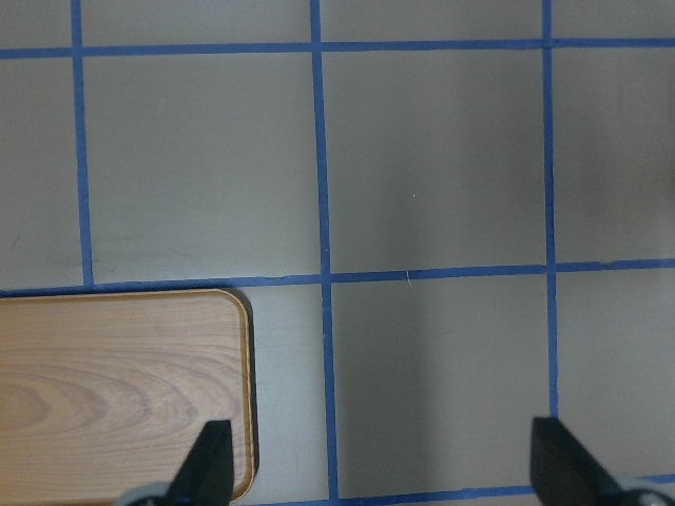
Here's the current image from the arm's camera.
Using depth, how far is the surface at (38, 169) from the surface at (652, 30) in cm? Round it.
66
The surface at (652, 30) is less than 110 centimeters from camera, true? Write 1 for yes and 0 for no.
1
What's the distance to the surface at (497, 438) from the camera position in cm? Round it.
52
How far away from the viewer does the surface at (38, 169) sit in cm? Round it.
49
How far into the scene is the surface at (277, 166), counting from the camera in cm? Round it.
51
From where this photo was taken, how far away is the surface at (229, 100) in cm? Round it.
50
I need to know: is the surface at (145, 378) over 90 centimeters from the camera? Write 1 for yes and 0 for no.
0
